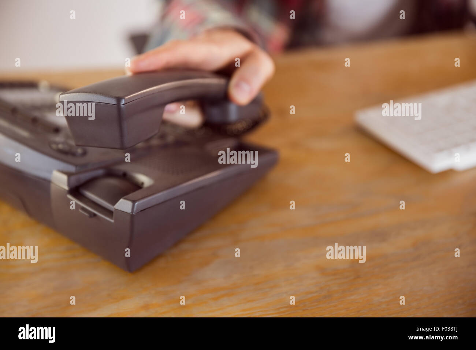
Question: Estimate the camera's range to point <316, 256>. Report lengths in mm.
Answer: About 567 mm.

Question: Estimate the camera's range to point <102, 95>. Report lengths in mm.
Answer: About 504 mm.

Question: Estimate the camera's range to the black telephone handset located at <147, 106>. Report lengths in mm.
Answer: About 530 mm.

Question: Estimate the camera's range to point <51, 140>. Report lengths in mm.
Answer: About 571 mm.

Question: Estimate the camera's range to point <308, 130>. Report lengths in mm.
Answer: About 768 mm.

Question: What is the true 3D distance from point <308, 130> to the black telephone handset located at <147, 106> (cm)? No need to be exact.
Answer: About 29 cm.

